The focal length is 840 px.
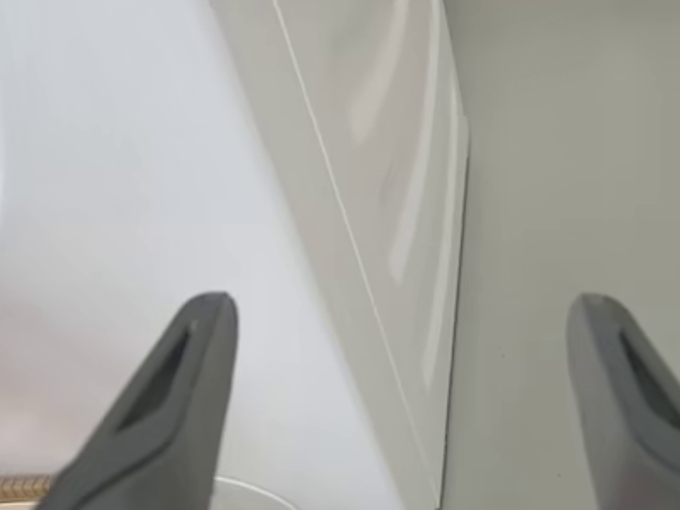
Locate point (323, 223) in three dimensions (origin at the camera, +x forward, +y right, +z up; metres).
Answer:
(0.318, -0.007, 0.012)

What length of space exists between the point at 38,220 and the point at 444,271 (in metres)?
0.335

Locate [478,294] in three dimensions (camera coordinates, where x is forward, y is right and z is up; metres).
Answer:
(0.629, 0.103, -0.031)

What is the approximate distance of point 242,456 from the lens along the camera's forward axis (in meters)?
0.394

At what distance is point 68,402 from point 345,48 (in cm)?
20.3

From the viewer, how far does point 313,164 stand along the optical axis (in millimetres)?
315

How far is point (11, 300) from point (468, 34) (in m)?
0.710

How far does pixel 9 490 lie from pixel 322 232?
0.768ft

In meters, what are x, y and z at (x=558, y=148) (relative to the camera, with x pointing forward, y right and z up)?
(0.735, 0.193, 0.095)

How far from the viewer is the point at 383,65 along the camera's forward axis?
0.438m

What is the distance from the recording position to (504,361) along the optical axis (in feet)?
1.887

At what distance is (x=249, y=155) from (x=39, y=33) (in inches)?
2.81

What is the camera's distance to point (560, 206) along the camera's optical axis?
0.679 m

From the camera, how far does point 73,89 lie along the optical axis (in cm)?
26.1

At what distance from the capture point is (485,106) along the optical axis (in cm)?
82.0

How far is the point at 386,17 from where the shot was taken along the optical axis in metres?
0.455

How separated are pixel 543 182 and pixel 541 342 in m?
0.184

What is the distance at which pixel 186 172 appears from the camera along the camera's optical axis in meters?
0.278
